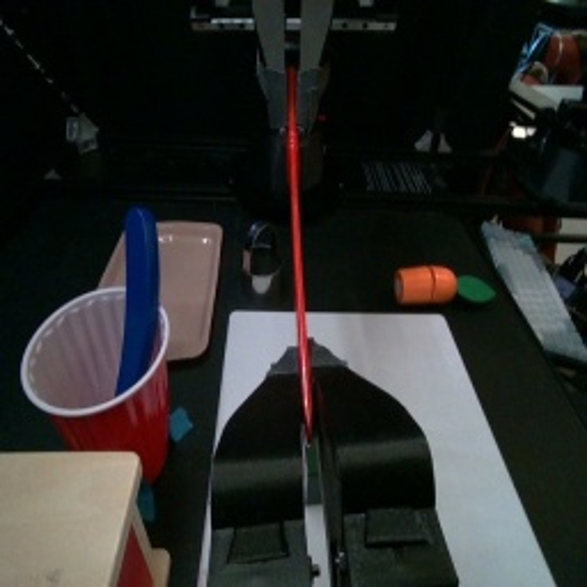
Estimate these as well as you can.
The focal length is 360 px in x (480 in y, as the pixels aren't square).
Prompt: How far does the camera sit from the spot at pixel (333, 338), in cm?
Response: Roughly 43.8 cm from the viewpoint.

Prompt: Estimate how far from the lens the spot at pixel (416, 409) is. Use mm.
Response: Maybe 379 mm.

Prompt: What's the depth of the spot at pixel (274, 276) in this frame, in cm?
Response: 47.8 cm or so.

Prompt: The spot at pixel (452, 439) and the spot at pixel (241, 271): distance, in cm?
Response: Roughly 31.0 cm in a straight line.

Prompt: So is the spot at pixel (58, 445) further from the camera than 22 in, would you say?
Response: No

